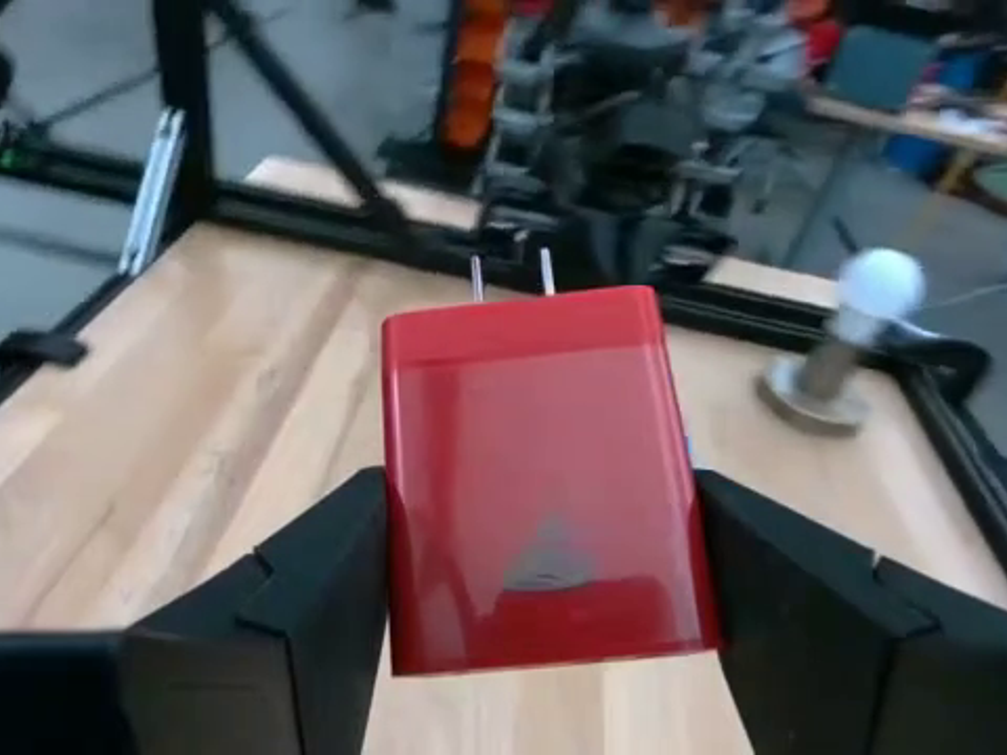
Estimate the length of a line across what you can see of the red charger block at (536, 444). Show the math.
Physical span ≈ 5.4 cm
Edge pixels: (523, 301), (556, 663)
Span in pixels = √((556 - 523)² + (663 - 301)²) = 364 px
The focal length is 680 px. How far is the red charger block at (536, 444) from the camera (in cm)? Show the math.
Distance = focal length × physical span / span in pixels = 680 × 5.4 / 364 = 10.1 cm
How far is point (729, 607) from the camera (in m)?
0.089
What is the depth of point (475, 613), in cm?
9.5
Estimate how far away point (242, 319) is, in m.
0.574
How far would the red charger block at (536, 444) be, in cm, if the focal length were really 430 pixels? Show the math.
Distance = focal length × physical span / span in pixels = 430 × 5.4 / 364 = 6.4 cm
